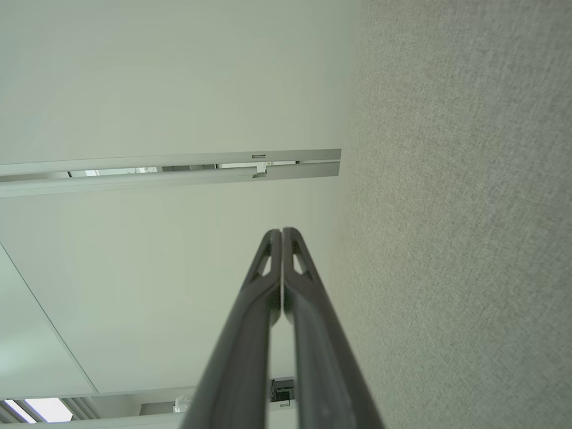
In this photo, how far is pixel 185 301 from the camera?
1008 millimetres

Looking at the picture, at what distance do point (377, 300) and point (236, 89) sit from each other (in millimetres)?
567

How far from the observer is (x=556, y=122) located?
0.127 metres

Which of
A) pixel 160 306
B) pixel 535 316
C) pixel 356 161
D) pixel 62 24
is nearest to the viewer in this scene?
pixel 535 316

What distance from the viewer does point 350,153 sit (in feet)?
1.275

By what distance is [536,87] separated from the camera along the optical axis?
13.4 cm

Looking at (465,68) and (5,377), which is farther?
(5,377)

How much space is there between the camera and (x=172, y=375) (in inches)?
48.37

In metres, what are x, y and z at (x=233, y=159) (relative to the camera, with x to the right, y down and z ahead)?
(-0.137, -0.146, 0.761)

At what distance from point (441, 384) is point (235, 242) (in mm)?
737

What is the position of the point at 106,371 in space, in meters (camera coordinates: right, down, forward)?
(-0.754, 0.661, 1.171)

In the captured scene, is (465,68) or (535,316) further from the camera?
(465,68)

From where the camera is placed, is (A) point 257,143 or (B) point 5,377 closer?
(A) point 257,143

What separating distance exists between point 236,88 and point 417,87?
0.534 meters

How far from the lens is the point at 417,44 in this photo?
0.221m

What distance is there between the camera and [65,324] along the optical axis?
100.5cm

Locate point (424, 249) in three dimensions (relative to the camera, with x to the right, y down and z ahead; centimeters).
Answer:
(10.5, 2.6, 22.6)

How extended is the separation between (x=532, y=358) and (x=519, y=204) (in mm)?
77

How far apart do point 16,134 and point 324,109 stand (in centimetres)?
75.9

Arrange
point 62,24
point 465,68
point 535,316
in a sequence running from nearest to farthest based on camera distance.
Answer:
point 535,316 < point 465,68 < point 62,24

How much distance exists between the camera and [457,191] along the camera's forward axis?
188mm

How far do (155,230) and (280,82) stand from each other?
542 millimetres

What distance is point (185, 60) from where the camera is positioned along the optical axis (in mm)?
626
